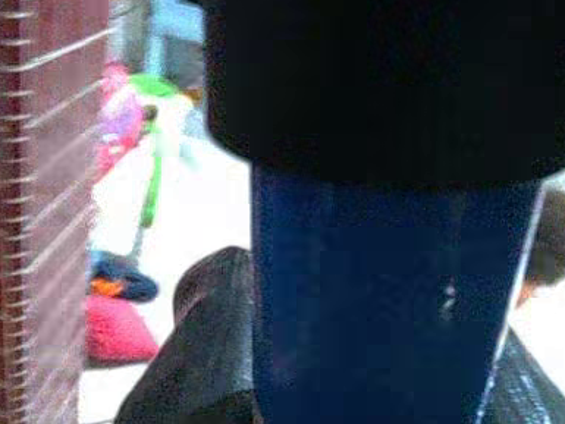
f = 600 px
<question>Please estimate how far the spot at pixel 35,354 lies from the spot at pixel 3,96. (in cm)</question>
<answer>30.4 cm</answer>
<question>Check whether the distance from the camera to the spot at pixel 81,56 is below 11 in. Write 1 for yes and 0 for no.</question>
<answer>0</answer>
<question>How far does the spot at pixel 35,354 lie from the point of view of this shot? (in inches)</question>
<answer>24.7 in</answer>
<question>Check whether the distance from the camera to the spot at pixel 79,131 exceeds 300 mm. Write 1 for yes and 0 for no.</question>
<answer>1</answer>
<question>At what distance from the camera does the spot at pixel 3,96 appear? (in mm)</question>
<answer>446 mm</answer>
